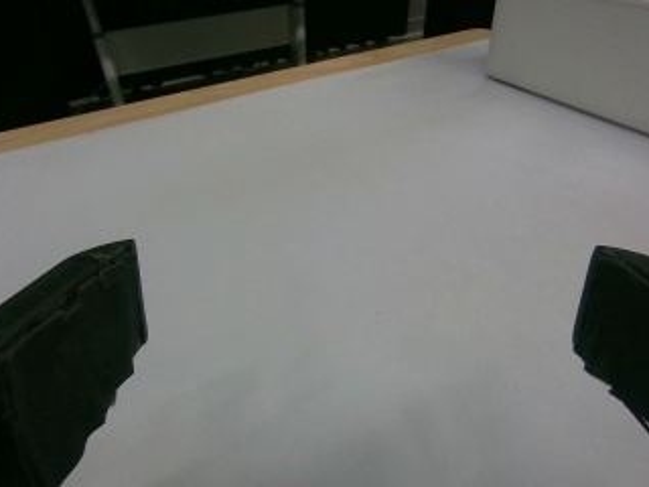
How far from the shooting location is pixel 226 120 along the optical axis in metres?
0.39

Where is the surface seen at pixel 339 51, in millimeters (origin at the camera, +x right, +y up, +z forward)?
(83, 1055, 2412)

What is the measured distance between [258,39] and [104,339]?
6.002 feet

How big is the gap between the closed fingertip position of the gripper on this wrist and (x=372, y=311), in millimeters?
111

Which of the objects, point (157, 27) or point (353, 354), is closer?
point (353, 354)

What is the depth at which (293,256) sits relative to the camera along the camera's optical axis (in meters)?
0.25

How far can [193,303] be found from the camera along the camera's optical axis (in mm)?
223

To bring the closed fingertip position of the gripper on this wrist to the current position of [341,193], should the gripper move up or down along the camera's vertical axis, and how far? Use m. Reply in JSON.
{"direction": "up", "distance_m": 0.040}

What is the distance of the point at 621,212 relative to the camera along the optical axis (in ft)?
0.93

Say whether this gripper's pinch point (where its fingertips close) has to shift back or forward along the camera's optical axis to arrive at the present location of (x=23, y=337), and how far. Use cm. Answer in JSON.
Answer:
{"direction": "back", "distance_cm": 5.5}

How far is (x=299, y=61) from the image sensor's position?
1792 mm

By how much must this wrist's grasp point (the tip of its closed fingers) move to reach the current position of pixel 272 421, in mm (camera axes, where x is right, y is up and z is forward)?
(-29, -64, 62)

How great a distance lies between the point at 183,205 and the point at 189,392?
0.460 ft

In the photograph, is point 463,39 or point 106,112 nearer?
point 106,112

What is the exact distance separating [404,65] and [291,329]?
1.266 ft

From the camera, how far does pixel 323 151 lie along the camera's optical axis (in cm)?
34.4

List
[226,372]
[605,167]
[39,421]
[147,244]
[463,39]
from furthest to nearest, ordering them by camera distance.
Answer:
[463,39]
[605,167]
[147,244]
[226,372]
[39,421]

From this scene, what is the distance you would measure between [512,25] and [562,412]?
1.210ft

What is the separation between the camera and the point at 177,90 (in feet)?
6.58

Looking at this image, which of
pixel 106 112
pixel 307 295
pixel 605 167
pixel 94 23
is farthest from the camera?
pixel 94 23

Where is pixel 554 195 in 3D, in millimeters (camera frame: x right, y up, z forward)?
(155, 32, 298)

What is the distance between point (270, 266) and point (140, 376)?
0.283 ft

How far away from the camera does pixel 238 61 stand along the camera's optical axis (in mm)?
2040

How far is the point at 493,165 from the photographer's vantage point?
1.078ft

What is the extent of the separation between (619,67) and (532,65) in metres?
0.08

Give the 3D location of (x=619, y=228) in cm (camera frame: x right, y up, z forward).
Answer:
(18.1, 0.9, 27.1)

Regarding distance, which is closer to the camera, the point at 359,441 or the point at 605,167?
the point at 359,441
